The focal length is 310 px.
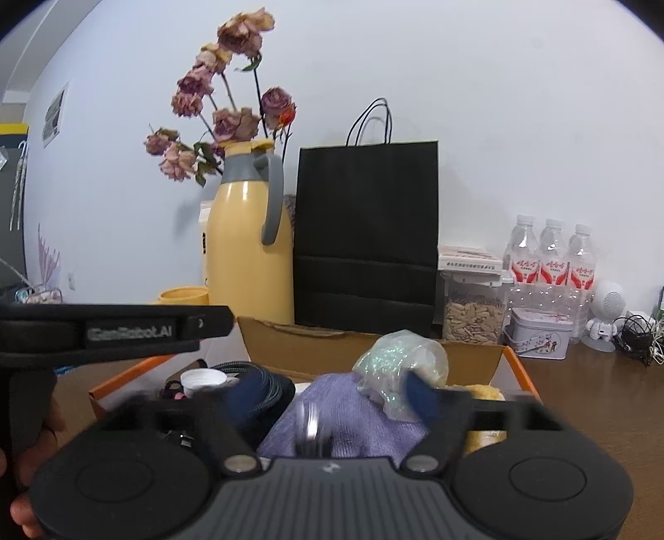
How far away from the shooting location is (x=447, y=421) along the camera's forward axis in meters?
0.07

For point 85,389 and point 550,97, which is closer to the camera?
point 85,389

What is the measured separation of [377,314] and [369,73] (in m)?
0.50

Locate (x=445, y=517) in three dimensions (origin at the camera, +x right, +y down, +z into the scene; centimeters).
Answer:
(1.9, 3.7, 4.0)

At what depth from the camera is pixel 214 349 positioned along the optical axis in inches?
13.17

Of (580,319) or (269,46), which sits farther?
(269,46)

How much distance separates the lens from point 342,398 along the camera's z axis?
0.22m

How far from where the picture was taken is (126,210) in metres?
0.86

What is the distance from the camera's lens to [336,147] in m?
0.49

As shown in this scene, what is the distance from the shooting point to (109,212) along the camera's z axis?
2.957ft

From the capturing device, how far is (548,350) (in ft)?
1.33

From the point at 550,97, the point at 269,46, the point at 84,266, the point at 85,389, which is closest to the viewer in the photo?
the point at 85,389

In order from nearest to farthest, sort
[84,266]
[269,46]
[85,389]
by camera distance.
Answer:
[85,389]
[269,46]
[84,266]

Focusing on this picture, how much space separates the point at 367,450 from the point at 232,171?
41.5 centimetres

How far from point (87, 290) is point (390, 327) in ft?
4.41

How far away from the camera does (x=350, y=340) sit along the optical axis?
0.34 m

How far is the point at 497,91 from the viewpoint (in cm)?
44.0

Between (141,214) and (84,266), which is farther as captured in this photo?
(84,266)

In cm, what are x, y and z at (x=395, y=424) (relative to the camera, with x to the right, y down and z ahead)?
(4.4, 8.6, 20.0)

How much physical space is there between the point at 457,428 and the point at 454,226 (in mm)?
547

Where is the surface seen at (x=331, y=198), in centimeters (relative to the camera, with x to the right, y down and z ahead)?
(-0.2, -17.4, 51.4)

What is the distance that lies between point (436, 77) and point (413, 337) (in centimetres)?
56.4

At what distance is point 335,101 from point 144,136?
0.66m
